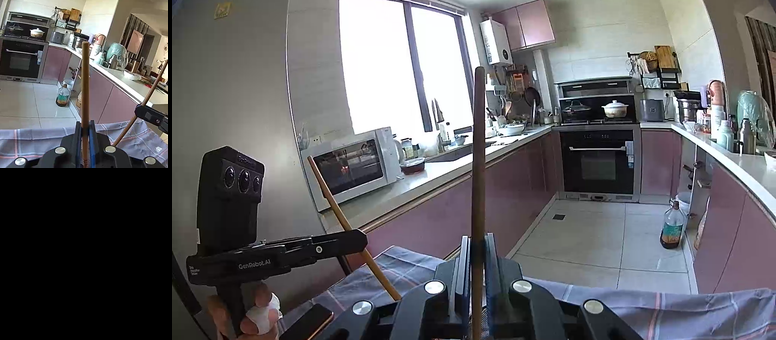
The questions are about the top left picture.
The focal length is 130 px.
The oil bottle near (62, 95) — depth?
1.92 meters

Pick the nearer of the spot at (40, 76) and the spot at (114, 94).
the spot at (114, 94)

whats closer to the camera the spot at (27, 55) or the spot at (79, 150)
the spot at (79, 150)

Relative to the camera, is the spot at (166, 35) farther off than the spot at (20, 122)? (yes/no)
yes

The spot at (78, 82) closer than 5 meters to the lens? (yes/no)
yes

